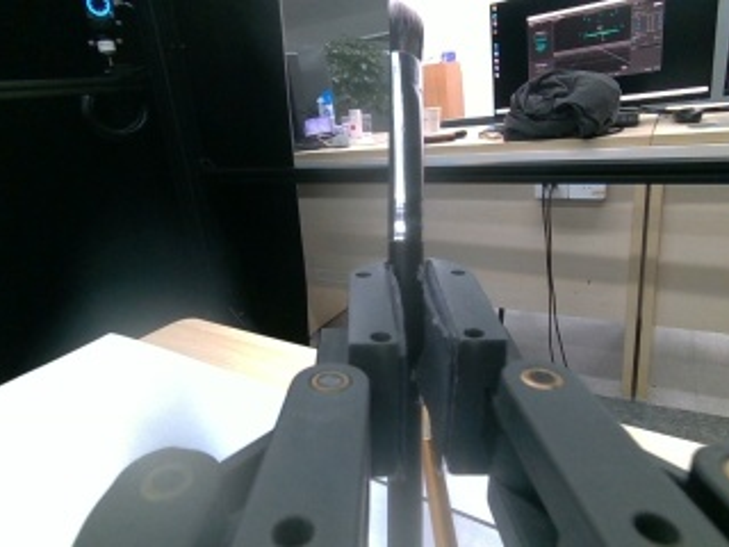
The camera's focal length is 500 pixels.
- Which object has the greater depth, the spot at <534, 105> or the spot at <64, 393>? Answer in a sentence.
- Of the spot at <534, 105> and the spot at <64, 393>, the camera is farther from the spot at <534, 105>.
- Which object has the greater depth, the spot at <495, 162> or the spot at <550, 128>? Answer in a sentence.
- Of the spot at <495, 162> and the spot at <550, 128>, the camera is farther from the spot at <550, 128>.
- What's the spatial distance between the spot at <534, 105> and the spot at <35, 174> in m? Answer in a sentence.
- The distance of the spot at <534, 105> from the spot at <35, 174> is about 1.27 meters.
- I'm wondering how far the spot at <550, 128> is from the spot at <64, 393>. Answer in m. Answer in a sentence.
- A string stretched from the spot at <64, 393> to the spot at <550, 128> would measure 1.18 meters.
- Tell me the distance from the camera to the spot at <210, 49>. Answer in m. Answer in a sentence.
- The z-distance from the camera to the spot at <210, 49> is 1.31 meters.
